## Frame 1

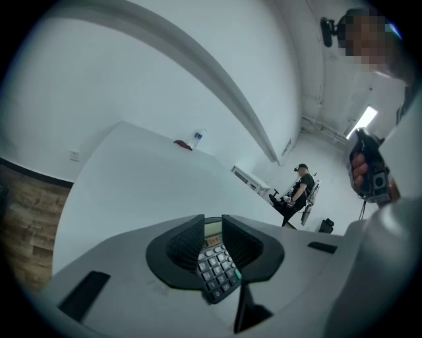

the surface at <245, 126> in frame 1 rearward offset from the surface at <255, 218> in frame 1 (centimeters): 74
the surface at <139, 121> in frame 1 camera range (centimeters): 53
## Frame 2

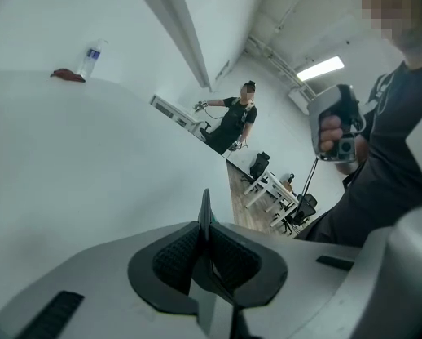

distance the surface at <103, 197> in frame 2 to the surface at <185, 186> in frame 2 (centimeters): 19
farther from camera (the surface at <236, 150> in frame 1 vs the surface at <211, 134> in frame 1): surface at <236, 150> in frame 1
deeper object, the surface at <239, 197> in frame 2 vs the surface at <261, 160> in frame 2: surface at <261, 160> in frame 2
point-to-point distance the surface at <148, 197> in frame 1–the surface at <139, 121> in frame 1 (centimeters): 59
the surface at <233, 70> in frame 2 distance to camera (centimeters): 254
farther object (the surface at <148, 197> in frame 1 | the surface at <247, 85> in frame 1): surface at <247, 85> in frame 1
